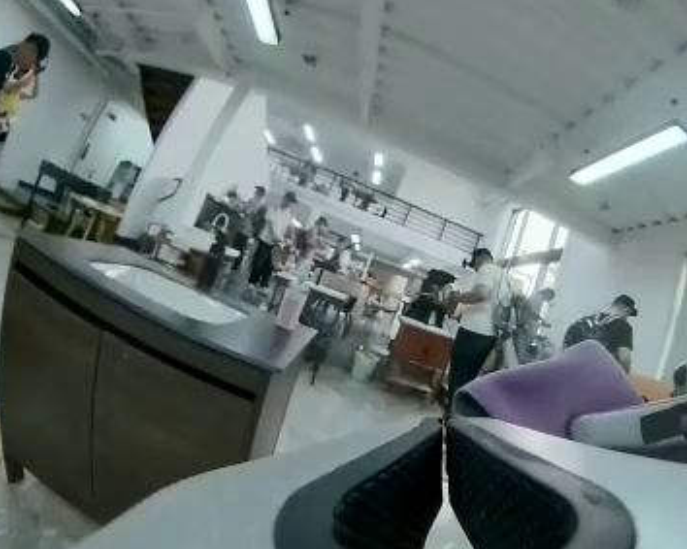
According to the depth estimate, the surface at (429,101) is 8.8 ft from the camera.
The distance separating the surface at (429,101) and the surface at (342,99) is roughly 3.7 ft.
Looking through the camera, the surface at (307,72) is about 10.3 ft away.
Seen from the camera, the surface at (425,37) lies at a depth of 6.3 ft.
